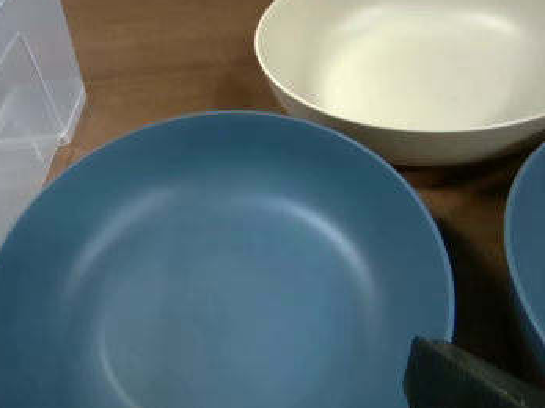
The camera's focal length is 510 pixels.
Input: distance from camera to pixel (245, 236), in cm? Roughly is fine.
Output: Around 29 cm.
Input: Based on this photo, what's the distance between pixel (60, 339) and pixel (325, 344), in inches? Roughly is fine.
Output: About 5 in apart.
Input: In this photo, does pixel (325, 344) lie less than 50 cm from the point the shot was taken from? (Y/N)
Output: Y
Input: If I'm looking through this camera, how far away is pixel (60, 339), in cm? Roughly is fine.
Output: It's about 24 cm away.
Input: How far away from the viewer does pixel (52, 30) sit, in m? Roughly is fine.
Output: Close to 0.32 m.
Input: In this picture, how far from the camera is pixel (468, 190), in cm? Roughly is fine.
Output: Somewhere near 30 cm.
